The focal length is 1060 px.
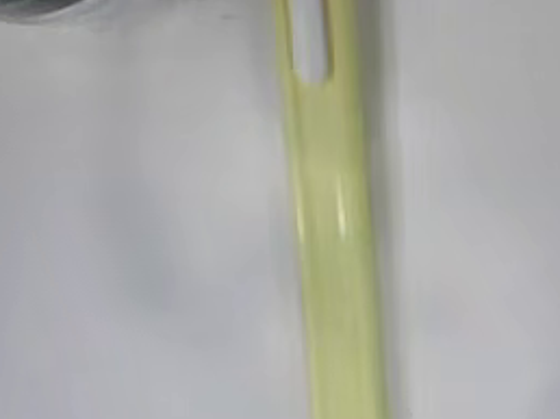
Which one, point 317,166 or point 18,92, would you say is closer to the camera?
point 317,166

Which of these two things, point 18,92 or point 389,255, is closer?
point 389,255

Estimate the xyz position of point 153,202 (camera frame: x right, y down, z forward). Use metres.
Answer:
(-0.026, -0.001, 0.228)

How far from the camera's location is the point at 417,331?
212 mm

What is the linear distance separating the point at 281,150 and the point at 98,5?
0.043 metres

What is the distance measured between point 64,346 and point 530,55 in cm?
11.7

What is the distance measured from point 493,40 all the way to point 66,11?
3.04 inches

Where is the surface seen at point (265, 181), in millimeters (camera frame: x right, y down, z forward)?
(-3, -6, 219)

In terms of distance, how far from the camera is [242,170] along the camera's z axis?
0.221m

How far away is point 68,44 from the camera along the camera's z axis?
9.06 inches

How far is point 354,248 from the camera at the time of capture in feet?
0.682

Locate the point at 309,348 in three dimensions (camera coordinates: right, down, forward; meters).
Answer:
(0.006, 0.028, 0.215)

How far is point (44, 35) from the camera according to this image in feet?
0.761

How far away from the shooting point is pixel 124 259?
232 mm

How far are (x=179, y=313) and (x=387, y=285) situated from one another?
46 millimetres

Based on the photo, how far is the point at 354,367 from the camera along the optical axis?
211mm

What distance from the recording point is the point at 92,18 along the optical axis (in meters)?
0.211

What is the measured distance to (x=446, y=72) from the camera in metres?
0.205

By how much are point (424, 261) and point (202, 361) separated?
0.053m

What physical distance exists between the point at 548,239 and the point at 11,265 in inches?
4.53
